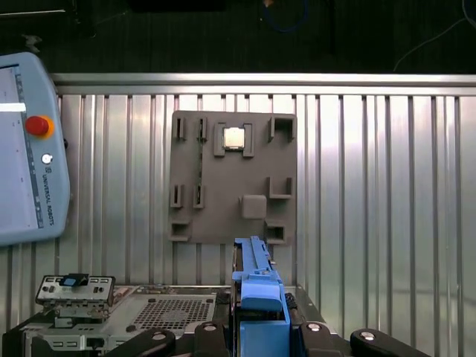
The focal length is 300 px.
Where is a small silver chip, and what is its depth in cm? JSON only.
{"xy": [235, 138], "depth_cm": 47.2}
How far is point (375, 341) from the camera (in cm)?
10.0
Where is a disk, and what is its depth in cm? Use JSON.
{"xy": [256, 286], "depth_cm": 13.0}
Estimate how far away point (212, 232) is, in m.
0.482
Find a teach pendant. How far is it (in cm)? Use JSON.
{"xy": [26, 149], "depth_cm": 45.4}
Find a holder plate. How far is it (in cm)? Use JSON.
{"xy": [232, 200], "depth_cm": 48.3}
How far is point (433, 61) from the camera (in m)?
1.328
